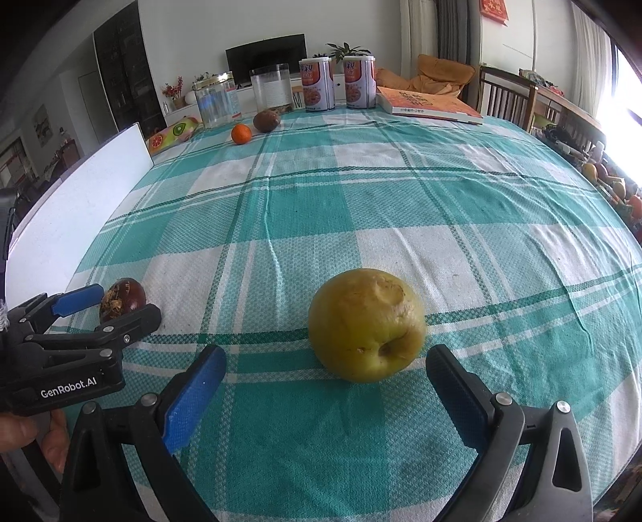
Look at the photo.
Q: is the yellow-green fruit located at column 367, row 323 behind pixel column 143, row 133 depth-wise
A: no
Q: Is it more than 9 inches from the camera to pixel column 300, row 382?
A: no
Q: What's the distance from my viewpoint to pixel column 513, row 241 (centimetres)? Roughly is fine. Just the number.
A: 16
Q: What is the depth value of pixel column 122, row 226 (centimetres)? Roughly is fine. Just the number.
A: 23
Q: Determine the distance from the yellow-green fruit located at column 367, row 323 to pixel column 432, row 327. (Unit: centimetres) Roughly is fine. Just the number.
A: 6
